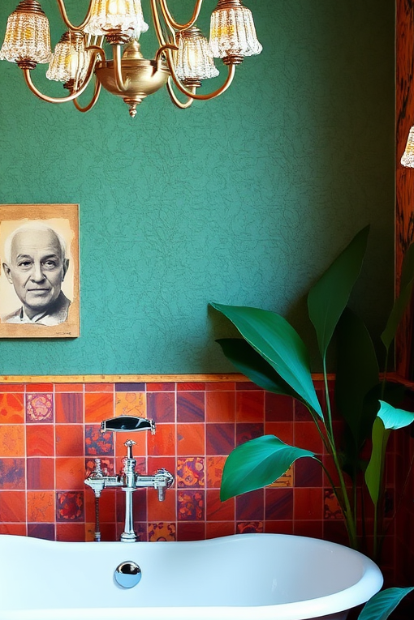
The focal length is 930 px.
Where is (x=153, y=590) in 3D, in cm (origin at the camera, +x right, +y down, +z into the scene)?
(-18, 93, 308)

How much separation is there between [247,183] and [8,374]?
42.2 inches

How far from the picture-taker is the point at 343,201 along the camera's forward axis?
3.29 meters

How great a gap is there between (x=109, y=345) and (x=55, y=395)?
10.1 inches

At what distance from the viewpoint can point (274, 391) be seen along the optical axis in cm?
309

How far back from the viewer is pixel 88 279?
3222 mm

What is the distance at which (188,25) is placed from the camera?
1.99 m

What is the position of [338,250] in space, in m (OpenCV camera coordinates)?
(0.46, -0.21, 3.29)

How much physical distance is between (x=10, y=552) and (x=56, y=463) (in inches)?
13.7

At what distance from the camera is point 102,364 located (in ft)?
10.6

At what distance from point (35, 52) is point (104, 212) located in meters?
1.33

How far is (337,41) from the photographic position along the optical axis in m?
3.26

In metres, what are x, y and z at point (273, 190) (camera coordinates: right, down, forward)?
(0.23, -0.42, 3.27)

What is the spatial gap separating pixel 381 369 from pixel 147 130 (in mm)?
1185

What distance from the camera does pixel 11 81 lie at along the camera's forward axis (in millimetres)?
3153

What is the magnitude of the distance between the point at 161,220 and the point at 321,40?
2.75ft

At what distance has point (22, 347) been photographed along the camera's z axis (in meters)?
3.21

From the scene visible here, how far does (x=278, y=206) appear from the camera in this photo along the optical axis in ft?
10.7
